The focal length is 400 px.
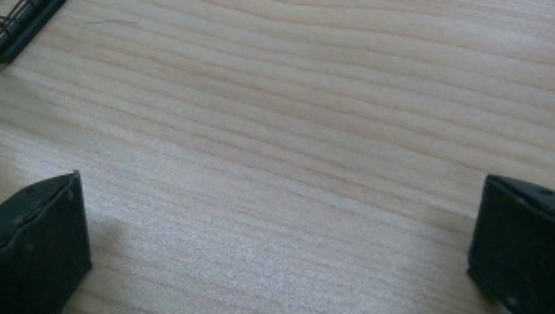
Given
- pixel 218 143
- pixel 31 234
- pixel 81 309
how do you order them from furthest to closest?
pixel 218 143
pixel 81 309
pixel 31 234

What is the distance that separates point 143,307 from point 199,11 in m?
0.095

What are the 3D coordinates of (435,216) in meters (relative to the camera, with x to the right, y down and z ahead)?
(0.040, 0.015, 0.105)

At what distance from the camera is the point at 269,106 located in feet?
0.384

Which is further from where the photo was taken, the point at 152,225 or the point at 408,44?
the point at 408,44

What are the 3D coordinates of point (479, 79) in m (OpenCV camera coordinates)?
(0.061, -0.024, 0.126)

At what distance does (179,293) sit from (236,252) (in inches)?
0.64

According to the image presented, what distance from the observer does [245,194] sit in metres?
0.104

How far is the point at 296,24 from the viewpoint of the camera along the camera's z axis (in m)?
0.133

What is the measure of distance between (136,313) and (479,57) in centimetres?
12.4

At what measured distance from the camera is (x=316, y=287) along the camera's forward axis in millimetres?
95

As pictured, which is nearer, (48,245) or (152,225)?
(48,245)

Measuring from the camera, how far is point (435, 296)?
0.315 ft

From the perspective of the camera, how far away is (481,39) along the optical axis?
0.134 m

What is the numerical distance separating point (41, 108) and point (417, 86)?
11.3cm

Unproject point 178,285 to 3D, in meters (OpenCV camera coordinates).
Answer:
(-0.024, 0.031, 0.092)

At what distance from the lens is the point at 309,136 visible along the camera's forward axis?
0.113 metres

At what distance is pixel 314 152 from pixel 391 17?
0.193 feet

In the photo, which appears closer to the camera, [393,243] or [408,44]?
[393,243]

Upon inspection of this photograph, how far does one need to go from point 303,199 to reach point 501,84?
7.2cm

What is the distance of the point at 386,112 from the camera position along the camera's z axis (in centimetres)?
11.9

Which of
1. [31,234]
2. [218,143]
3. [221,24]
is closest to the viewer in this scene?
[31,234]

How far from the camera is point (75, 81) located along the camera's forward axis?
117 mm
